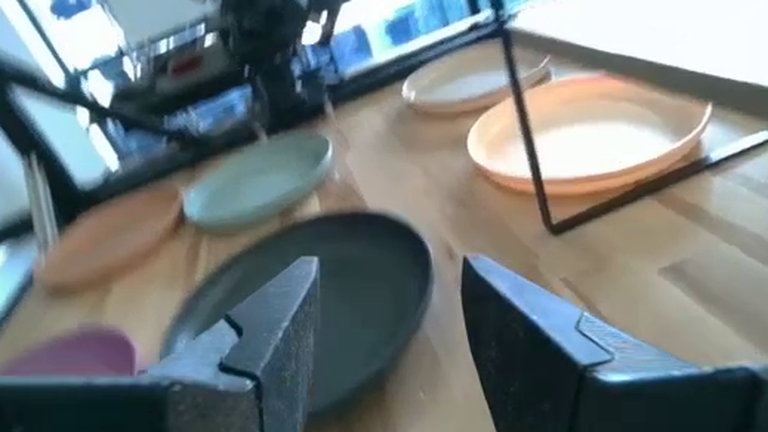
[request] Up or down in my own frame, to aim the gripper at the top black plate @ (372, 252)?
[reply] down
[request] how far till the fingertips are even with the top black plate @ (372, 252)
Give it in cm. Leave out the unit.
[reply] 23.8
